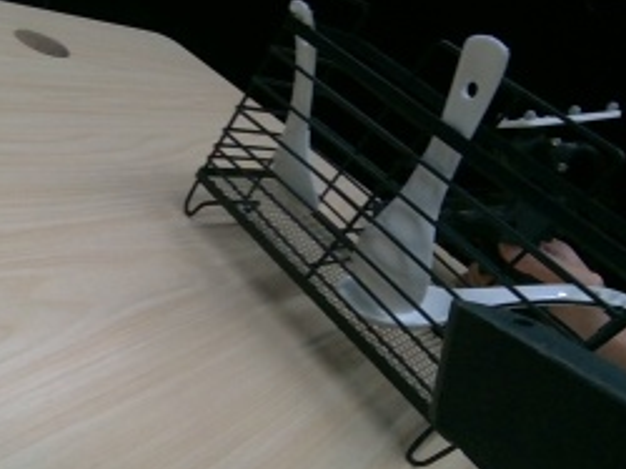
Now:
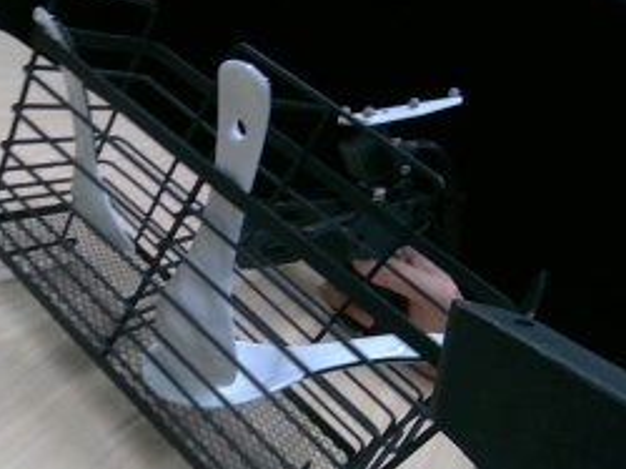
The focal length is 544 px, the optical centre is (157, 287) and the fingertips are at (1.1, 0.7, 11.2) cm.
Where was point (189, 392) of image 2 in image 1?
[389, 307]
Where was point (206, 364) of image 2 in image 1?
[409, 284]
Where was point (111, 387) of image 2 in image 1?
[302, 310]
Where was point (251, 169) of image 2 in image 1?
[474, 124]
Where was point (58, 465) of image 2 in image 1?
[263, 359]
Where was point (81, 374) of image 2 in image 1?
[273, 301]
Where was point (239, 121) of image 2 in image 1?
[472, 84]
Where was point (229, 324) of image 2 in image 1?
[429, 250]
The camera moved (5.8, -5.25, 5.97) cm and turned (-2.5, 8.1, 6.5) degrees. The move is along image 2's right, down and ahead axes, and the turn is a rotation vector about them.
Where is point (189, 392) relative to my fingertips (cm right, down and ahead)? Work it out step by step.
Match in image 1: (389, 307)
Lens distortion: small
Corrected for the turn = (389, 307) rotated by (2.5, -8.1, -6.5) degrees = (302, 262)
Parallax in y = 262 − 392 = -130 px
Pixels from centre = 262 − 287 = -25 px
Depth = (focal length × move down − pixels from centre × move ahead) ÷ parallax = (544 × (-5.25) − (-25) × 5.97) ÷ (-130) = (-2856 − (-149.25)) ÷ (-130) = -2706.75 ÷ (-130) = 20.8 cm
Right of the camera = (x − centre x) × depth ÷ focal length = (189 − 157) × 20.8 ÷ 544 = 1.2 cm
Down from the camera = (y − centre y) × depth ÷ focal length = (392 − 287) × 20.8 ÷ 544 = 4.0 cm
From the fingertips = (right, down, depth) − fingertips = (1.2, 4.0, 20.8) − (1.1, 0.7, 11.2) = (0.1, 3.3, 9.6) cm
Would the fingertips close on that exact spot? no
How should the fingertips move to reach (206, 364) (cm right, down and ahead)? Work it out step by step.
Match in image 1: (409, 284)
Lens distortion: small
Corrected for the turn = (409, 284) rotated by (2.5, -8.1, -6.5) degrees = (318, 238)
Parallax in y = 238 − 364 = -126 px
Pixels from centre = 238 − 287 = -49 px
Depth = (focal length × move down − pixels from centre × move ahead) ÷ parallax = (544 × (-5.25) − (-49) × 5.97) ÷ (-126) = (-2856 − (-292.53)) ÷ (-126) = -2563.47 ÷ (-126) = 20.3 cm
Right of the camera = (x − centre x) × depth ÷ focal length = (206 − 157) × 20.3 ÷ 544 = 1.8 cm
Down from the camera = (y − centre y) × depth ÷ focal length = (364 − 287) × 20.3 ÷ 544 = 2.9 cm
From the fingertips = (right, down, depth) − fingertips = (1.8, 2.9, 20.3) − (1.1, 0.7, 11.2) = (0.7, 2.2, 9.1) cm
Would the fingertips close on that exact spot? no
